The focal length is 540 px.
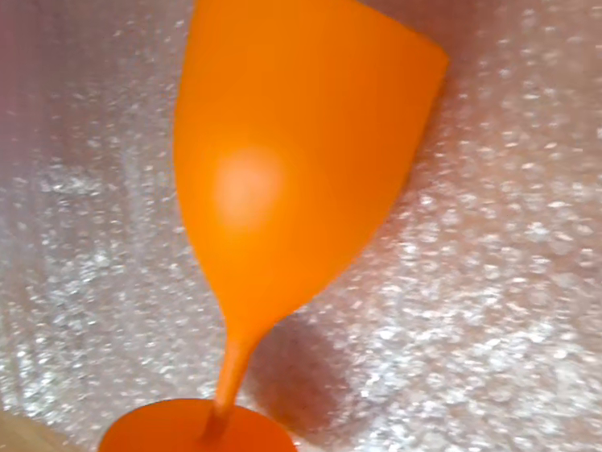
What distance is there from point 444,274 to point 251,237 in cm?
7.2

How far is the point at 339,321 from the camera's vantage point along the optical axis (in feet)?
0.775

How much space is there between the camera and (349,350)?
23.2 cm

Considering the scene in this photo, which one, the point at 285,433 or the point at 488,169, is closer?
the point at 488,169

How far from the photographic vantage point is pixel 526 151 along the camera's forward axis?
18.6cm

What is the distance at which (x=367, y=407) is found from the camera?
224 mm

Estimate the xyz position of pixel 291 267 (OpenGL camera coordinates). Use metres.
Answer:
(-0.001, -0.013, -0.189)

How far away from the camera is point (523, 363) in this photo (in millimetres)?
181

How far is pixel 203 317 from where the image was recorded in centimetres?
29.7

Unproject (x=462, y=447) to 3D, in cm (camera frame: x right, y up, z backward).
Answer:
(6.0, -7.9, -19.4)

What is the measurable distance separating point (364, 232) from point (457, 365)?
0.061 meters

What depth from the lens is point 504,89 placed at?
0.638 ft

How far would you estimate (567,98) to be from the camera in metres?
0.178

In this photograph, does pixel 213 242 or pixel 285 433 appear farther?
pixel 285 433

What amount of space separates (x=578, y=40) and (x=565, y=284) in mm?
82

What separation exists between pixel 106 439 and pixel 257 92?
0.435ft

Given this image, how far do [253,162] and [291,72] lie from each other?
2.8 centimetres

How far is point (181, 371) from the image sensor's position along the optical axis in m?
0.307

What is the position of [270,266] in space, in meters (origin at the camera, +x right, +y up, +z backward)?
(-0.008, -0.013, -0.190)

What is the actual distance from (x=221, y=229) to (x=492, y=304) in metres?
0.097
